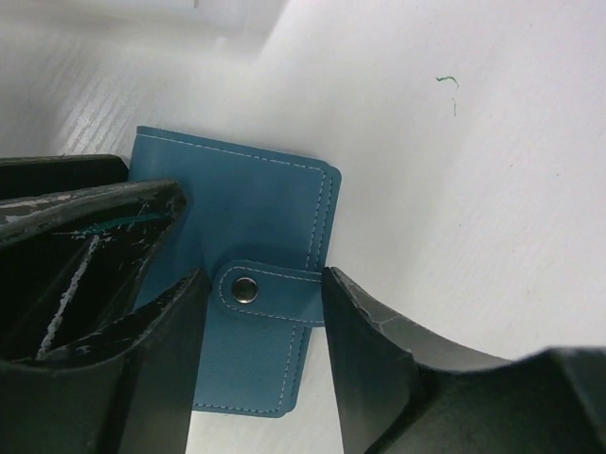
1. The surface at (580,200) is how far from the camera (m)? Answer in JSON.
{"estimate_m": 0.207}
2. The wallet located at (265,208) is how far from the camera (m)? Answer in JSON.
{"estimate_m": 0.157}
3. The surface at (412,39) is how far from the camera (m)? Answer in JSON.
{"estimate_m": 0.171}
4. The surface at (308,345) is how far from the camera (m)? Answer in JSON.
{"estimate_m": 0.173}
5. The surface at (237,73) is how far from the camera (m)? Answer in JSON.
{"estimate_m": 0.153}
6. The surface at (159,167) is how far from the camera (m)? Answer in JSON.
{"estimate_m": 0.144}
7. Say the depth of the surface at (558,212). Use m. Answer in JSON.
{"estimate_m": 0.205}
8. What's the camera's distance to the surface at (347,106) (m)? Answer in JSON.
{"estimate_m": 0.167}
